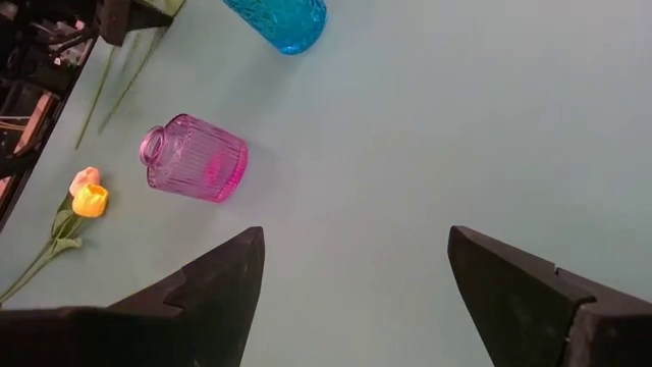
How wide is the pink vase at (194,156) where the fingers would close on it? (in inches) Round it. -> The width of the pink vase at (194,156) is 3 inches.
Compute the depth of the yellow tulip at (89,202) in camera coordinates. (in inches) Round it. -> From the lens, the yellow tulip at (89,202) is about 16 inches away.
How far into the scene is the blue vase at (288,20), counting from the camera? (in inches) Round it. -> The distance from the camera to the blue vase at (288,20) comes out to 11 inches.
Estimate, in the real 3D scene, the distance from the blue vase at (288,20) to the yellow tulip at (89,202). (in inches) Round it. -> The distance from the blue vase at (288,20) to the yellow tulip at (89,202) is 13 inches.
